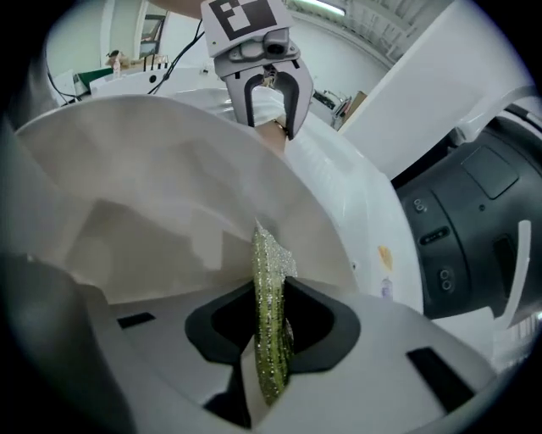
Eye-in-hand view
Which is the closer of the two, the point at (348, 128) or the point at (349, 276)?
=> the point at (349, 276)
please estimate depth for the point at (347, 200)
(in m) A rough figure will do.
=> about 0.26 metres
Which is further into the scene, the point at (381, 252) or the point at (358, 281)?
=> the point at (381, 252)
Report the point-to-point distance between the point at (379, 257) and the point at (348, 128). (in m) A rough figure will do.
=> about 0.38 metres
